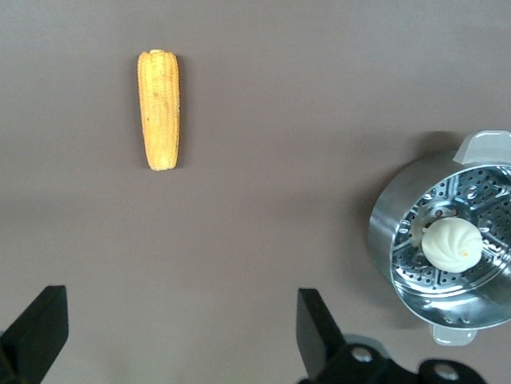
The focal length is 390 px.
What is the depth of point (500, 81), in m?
0.531
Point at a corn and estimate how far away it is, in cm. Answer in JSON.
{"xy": [159, 77], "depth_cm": 48.2}
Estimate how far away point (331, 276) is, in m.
0.603
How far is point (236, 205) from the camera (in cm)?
57.3
